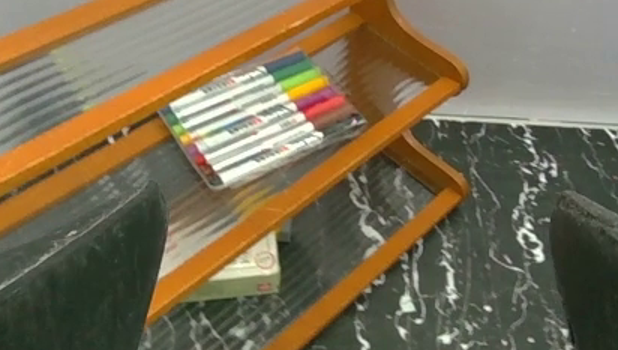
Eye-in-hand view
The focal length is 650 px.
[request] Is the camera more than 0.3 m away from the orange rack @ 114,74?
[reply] Yes
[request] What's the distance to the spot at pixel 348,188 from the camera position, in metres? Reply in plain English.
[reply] I'd estimate 0.714 m.
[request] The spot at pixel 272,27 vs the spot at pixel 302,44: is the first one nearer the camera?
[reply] Yes
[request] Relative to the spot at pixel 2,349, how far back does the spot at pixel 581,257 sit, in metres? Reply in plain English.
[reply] About 0.036 m further away.
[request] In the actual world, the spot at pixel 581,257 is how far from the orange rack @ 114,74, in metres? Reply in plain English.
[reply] Around 0.329 m, point to point.
